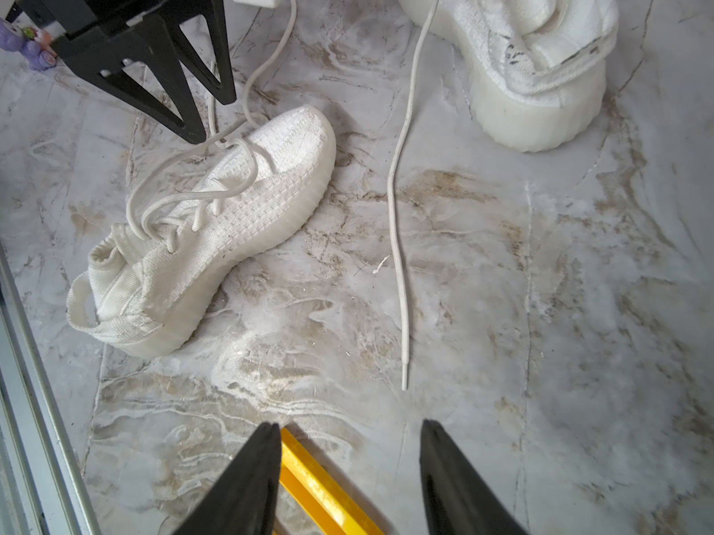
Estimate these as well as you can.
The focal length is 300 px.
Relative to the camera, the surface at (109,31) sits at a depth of 16.9 cm.
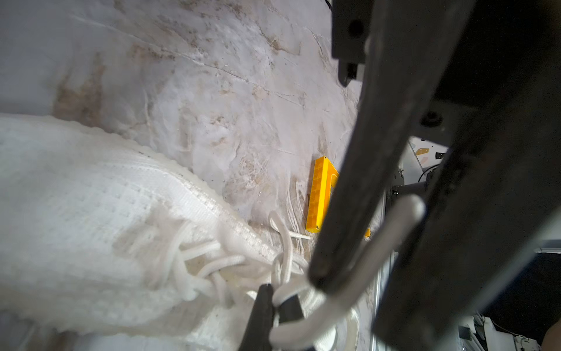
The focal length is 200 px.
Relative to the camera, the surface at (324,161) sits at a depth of 25.8 cm.
